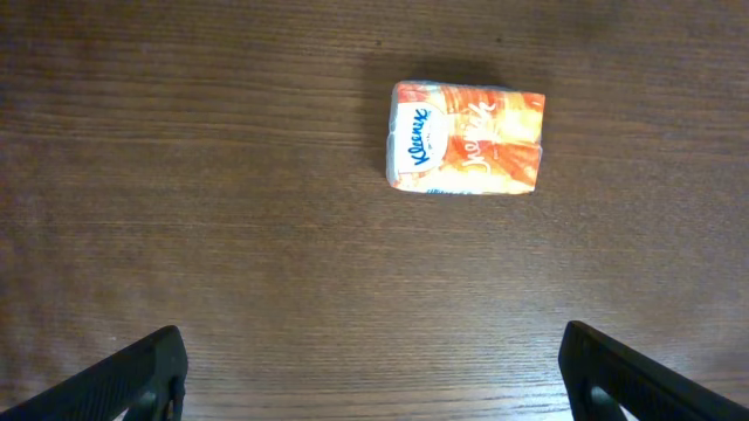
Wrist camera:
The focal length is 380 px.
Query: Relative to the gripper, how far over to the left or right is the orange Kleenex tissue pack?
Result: right by 45mm
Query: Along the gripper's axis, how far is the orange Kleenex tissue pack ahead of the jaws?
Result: approximately 115mm
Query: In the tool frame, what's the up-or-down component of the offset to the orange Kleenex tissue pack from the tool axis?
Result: up by 21mm
